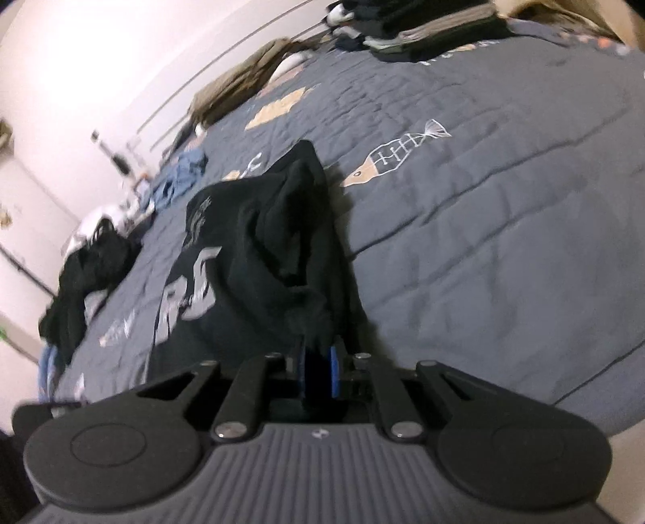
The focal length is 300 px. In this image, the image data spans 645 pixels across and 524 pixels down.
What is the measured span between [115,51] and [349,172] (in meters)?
2.067

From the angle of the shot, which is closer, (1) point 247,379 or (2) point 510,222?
(1) point 247,379

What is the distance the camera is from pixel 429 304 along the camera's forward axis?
7.07 inches

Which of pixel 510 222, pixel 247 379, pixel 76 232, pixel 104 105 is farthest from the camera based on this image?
pixel 104 105

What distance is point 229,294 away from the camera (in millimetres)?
236

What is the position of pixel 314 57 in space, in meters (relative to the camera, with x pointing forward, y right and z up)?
(1.189, -0.026, 1.035)

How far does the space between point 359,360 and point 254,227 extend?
0.182 metres

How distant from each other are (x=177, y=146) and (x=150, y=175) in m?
0.509

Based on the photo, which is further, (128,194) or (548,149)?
(128,194)

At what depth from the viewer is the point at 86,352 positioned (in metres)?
0.514

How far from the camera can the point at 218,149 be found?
34.68 inches

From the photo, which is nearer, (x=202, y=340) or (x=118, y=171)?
(x=202, y=340)

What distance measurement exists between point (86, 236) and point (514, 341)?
1.543 m

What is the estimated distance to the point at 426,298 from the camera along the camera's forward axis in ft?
0.602

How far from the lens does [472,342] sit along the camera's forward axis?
15.1 centimetres

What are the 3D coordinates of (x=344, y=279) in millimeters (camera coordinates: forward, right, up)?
(238, 20, -7)

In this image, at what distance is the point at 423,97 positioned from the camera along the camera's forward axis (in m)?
0.351

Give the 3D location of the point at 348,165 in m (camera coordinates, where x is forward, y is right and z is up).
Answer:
(0.348, 0.035, 0.128)

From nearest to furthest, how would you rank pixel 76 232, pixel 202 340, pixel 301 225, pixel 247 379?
pixel 247 379 < pixel 202 340 < pixel 301 225 < pixel 76 232

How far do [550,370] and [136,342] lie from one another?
0.498m

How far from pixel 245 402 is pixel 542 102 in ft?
1.221

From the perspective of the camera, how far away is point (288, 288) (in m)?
0.189

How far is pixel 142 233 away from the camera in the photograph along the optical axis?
739 millimetres
